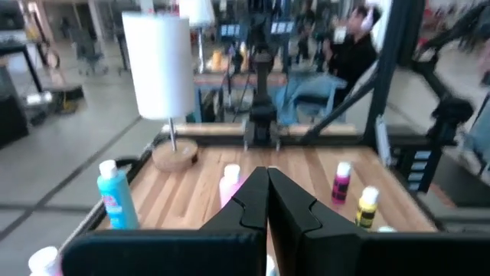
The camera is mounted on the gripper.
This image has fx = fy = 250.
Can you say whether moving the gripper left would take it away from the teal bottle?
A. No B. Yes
A

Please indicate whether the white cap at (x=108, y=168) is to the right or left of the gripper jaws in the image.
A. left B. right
A

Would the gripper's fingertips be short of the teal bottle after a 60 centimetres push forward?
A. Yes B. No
B

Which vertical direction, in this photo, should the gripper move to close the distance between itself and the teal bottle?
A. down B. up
A

